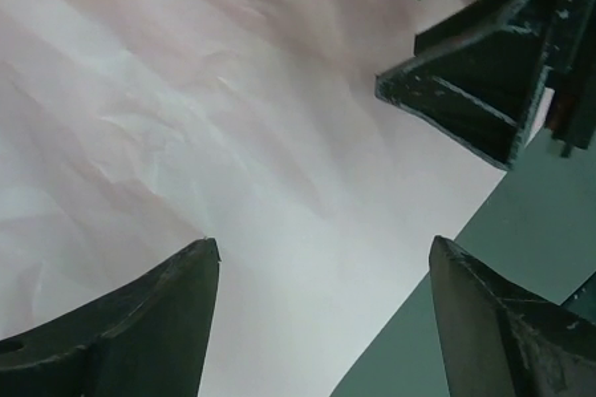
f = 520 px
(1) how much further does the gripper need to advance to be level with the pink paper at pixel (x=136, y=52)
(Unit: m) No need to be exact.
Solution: Still 0.11 m.
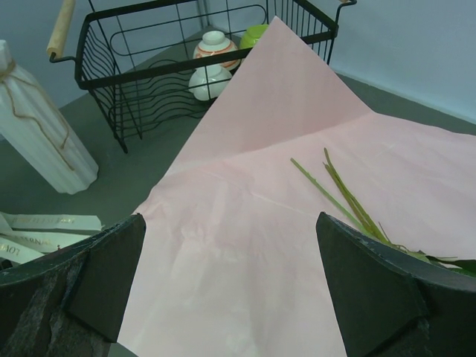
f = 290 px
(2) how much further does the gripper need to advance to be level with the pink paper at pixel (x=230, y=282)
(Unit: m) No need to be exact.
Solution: Still 0.06 m.
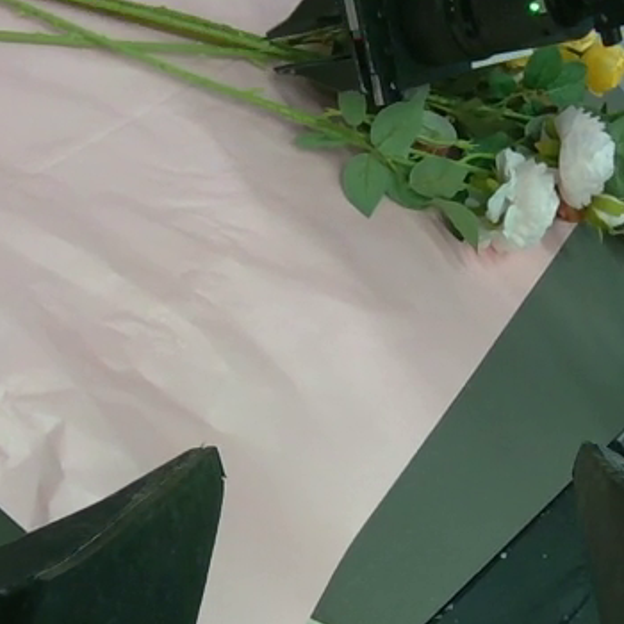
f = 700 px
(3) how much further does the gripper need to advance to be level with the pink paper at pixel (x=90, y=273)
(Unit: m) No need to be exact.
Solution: Still 0.19 m.
